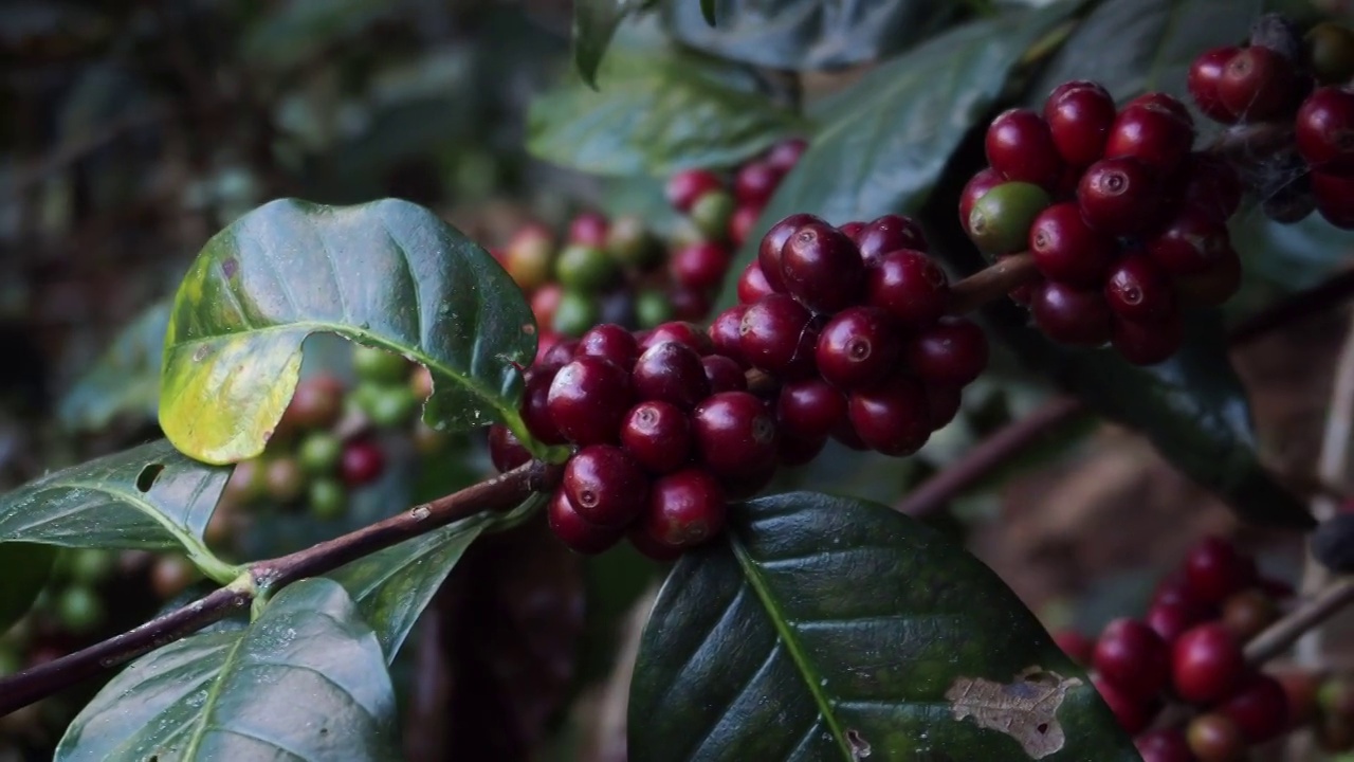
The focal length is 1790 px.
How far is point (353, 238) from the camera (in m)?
0.298
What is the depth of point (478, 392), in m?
0.290
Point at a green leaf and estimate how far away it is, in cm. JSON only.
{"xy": [852, 651], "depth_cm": 27.9}
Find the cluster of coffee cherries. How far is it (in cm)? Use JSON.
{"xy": [1107, 216], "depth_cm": 28.2}
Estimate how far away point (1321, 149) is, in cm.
28.4
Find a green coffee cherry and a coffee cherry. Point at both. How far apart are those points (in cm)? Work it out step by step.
Green coffee cherry: at (1006, 217), depth ≈ 29.1 cm
Coffee cherry: at (684, 509), depth ≈ 27.8 cm
Gap in the image plane ≈ 7.0 cm
Depth gap = 29.1 − 27.8 = 1.3 cm
Distance = √(gap in the image plane² + depth gap²) = √(7.0² + 1.3²) = 7.1 cm
